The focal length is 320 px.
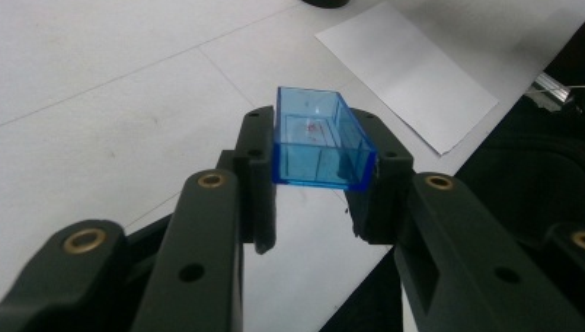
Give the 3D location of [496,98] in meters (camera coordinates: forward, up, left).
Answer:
(0.296, 0.063, -0.190)

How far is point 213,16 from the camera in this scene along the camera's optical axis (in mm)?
258

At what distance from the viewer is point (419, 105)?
0.870ft

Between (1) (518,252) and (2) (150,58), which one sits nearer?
(1) (518,252)

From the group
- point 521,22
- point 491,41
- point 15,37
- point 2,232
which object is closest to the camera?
point 2,232

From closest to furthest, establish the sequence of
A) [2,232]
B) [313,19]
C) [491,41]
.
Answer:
[2,232] < [313,19] < [491,41]

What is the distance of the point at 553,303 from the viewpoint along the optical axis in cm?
4.9

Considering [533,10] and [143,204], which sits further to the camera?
[533,10]

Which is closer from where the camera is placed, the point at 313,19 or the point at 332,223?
the point at 332,223

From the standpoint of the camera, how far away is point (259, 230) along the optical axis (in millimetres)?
89

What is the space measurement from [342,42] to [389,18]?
73mm

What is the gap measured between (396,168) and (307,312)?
0.113 metres

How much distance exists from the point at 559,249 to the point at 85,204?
0.632ft

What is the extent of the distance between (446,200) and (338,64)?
0.698 ft

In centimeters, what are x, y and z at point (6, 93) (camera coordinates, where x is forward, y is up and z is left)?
(18.3, 4.3, 17.0)

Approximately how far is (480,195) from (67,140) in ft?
0.948

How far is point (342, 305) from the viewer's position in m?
0.173

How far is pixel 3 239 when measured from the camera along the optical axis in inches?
5.85

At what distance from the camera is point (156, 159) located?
187mm

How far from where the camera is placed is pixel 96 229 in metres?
0.062

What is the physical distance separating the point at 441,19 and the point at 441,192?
330 millimetres

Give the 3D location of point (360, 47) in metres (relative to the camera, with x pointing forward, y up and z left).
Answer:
(0.283, 0.106, -0.060)

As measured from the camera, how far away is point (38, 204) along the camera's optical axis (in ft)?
0.523
